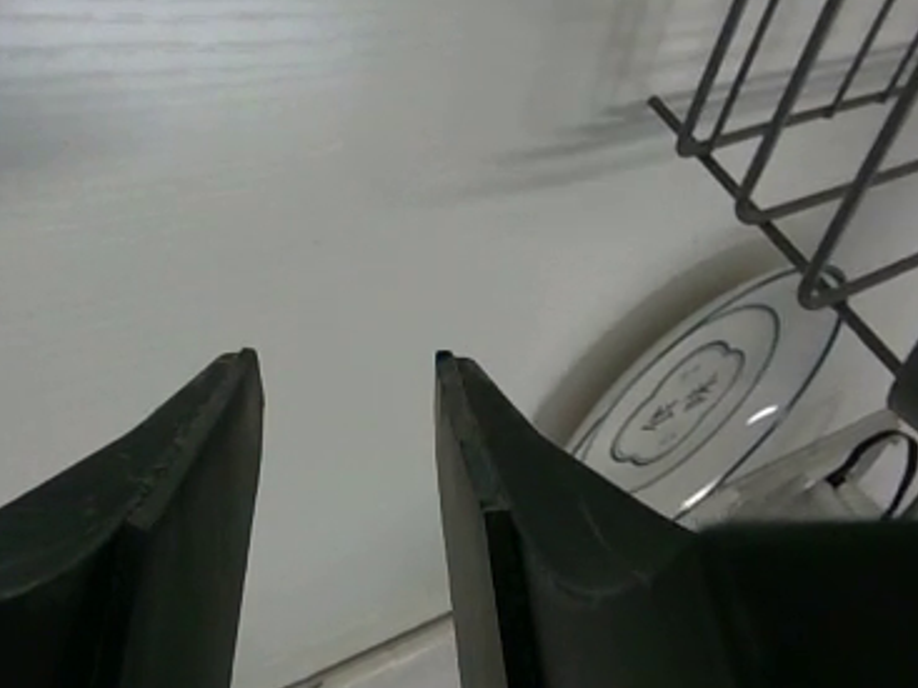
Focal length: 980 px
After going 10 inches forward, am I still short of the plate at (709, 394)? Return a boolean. False
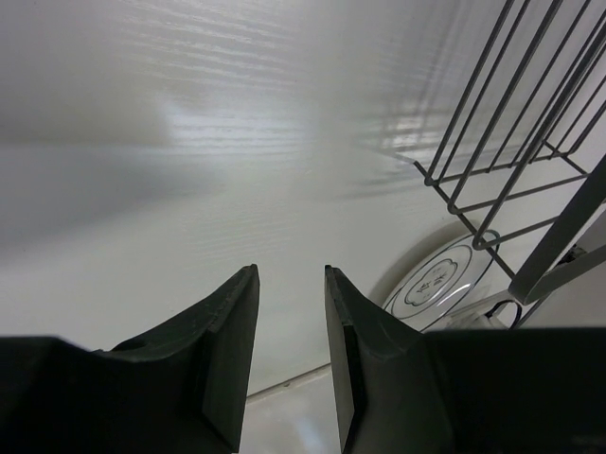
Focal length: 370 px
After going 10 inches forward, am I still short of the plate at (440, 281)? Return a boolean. False
